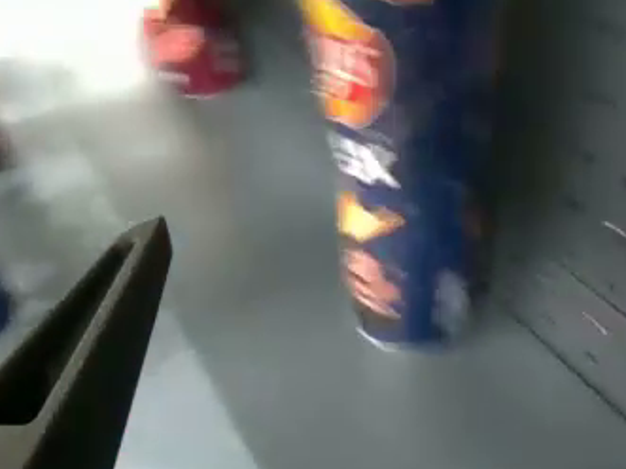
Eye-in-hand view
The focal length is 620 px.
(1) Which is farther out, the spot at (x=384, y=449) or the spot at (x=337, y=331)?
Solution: the spot at (x=337, y=331)
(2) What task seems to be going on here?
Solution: A gripper seems to be moving near a tall container, perhaps to pick it up.
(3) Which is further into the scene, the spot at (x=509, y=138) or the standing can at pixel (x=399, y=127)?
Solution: the spot at (x=509, y=138)
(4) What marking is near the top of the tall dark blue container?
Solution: It has a rounded red and orange logo with pale lettering, blurred in the photo.
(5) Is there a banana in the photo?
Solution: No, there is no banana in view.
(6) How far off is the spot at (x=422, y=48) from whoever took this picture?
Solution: around 0.209 metres
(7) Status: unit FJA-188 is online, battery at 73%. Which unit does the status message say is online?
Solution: The status message says unit FJA-188 is online.
